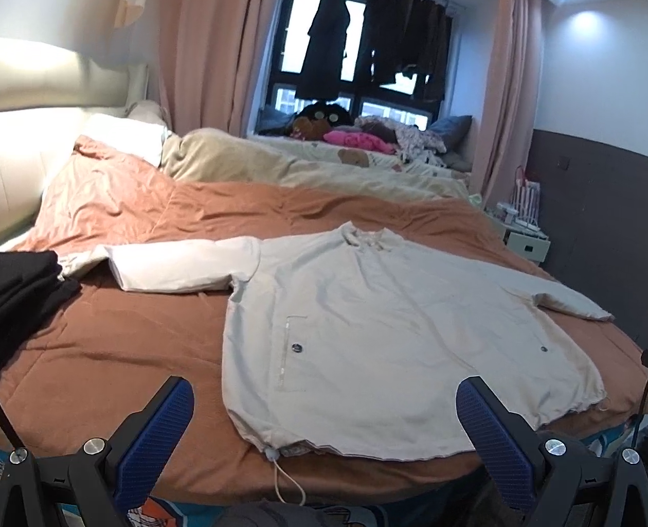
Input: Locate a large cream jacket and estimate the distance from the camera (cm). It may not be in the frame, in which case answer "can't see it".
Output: 387,335, 45.6 centimeters
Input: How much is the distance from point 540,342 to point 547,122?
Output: About 201.3 centimeters.
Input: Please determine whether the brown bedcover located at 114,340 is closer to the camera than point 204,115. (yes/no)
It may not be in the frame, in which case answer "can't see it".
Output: Yes.
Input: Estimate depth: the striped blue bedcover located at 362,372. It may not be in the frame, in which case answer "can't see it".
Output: can't see it
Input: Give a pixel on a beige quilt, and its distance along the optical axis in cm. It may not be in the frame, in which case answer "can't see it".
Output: 279,165, 129.3 centimeters
